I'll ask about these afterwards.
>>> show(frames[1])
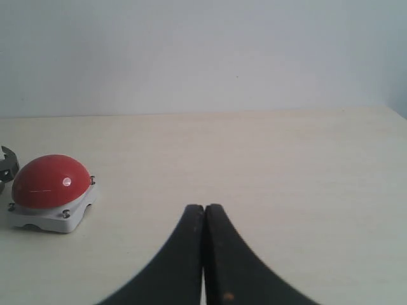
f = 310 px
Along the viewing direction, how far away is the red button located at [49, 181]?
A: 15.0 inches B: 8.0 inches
A
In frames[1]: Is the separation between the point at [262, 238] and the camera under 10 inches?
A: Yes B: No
B
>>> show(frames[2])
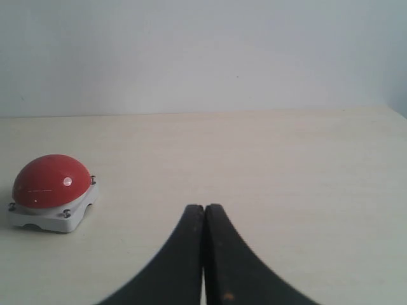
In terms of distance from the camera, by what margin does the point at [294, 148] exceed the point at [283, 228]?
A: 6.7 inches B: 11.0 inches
A
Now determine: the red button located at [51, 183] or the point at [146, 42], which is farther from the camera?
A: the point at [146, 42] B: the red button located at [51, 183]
A
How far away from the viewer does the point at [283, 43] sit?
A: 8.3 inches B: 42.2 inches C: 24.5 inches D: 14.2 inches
C
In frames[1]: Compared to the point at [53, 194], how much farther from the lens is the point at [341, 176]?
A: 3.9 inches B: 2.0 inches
A
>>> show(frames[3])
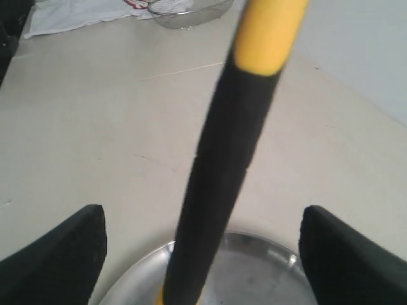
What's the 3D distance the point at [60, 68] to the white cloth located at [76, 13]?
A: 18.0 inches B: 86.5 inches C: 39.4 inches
A
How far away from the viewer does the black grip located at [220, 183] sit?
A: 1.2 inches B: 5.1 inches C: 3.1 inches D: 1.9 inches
C
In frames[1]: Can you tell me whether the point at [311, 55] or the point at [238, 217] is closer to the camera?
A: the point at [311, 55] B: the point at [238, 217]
B
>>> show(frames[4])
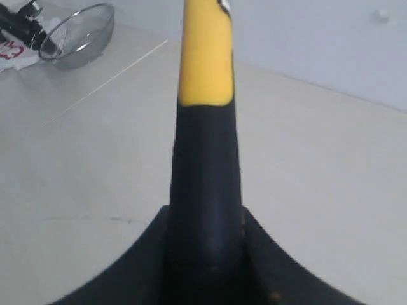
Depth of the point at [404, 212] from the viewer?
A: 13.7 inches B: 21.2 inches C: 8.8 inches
A
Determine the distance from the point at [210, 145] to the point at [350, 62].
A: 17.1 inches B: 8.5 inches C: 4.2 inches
A
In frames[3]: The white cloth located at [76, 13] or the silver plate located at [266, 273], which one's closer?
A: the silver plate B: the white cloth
A
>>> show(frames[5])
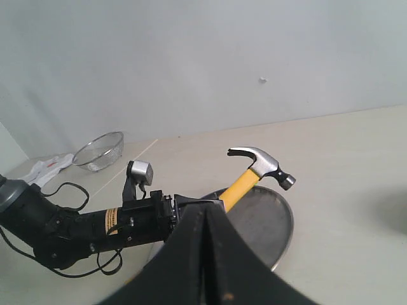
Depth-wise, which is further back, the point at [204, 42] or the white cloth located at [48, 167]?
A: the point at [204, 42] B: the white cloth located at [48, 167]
B
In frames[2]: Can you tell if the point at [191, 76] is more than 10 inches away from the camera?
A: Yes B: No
A
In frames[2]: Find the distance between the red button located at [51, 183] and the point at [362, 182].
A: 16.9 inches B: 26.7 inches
A
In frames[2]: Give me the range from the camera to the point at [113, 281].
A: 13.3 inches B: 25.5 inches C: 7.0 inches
A
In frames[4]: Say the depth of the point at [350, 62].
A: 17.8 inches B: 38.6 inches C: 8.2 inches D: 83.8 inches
A
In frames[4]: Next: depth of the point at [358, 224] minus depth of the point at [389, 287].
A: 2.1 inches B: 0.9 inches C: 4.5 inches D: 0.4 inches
A
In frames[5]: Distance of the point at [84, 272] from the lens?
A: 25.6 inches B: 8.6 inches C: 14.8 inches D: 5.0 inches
A
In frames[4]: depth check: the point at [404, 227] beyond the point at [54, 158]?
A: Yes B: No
B
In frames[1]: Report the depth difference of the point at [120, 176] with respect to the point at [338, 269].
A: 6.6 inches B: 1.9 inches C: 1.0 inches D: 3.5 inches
A
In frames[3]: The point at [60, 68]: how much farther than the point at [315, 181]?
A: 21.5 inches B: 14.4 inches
B
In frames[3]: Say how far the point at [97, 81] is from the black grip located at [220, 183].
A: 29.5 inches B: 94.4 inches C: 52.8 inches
A
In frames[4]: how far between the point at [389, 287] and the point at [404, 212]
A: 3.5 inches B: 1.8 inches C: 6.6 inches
A
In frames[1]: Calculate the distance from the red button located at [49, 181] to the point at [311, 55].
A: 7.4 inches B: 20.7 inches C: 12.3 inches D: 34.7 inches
B
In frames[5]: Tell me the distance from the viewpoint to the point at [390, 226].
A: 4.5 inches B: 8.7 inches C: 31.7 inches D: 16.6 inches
D
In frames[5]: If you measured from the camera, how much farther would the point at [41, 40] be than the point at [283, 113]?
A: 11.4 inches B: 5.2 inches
A
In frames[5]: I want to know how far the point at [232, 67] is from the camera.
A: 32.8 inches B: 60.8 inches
A
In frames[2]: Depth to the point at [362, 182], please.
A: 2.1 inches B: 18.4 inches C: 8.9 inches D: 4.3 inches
B
